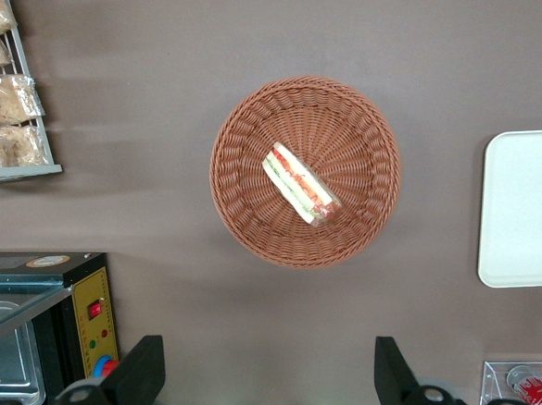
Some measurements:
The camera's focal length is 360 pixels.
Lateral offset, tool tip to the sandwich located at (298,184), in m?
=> Right by 0.014 m.
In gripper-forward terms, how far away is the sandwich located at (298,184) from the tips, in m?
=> Around 0.363 m.
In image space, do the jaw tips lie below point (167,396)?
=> No.
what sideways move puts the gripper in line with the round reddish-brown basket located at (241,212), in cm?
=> Left by 8.1 cm.
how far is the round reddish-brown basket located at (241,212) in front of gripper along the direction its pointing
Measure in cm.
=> Around 44.0 cm.
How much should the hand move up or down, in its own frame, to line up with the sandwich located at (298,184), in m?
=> Up by 0.053 m.
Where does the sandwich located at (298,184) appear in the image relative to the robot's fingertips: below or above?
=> Above.
